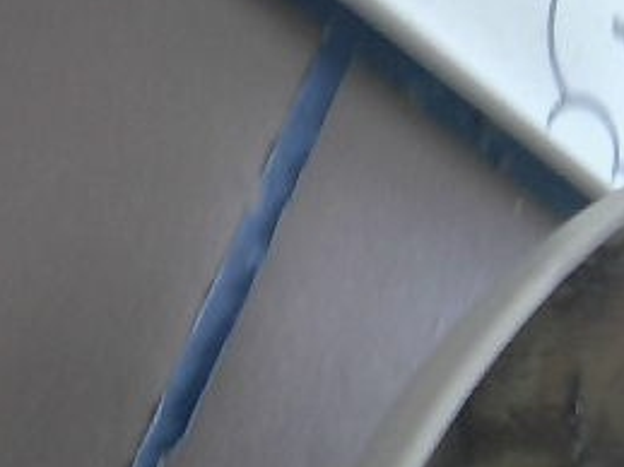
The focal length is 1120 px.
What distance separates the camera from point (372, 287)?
0.272 m

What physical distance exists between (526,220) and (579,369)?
141mm

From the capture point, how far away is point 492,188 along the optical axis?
0.293 m

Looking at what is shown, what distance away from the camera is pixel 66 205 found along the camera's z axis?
0.725 ft

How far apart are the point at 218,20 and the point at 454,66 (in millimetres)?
63

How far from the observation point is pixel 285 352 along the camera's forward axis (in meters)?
0.258

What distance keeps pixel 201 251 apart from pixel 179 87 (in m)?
0.035

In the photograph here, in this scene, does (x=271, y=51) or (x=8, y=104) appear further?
(x=271, y=51)

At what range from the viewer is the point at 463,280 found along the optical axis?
0.952 ft

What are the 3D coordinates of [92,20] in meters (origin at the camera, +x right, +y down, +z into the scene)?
(-0.043, -0.042, 0.221)

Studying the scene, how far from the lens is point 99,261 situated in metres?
0.227

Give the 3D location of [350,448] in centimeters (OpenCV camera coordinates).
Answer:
(0.9, 5.2, 27.2)

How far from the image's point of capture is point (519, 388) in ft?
0.557

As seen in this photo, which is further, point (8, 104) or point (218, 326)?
point (218, 326)

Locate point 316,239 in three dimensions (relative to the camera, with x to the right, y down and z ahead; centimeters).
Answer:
(0.1, 0.1, 26.1)

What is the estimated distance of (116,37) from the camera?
8.85 inches

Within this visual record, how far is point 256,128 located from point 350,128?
2.6cm

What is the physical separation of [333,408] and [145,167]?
77 millimetres

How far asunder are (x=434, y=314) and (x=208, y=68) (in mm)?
89

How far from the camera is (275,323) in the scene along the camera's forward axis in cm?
25.6
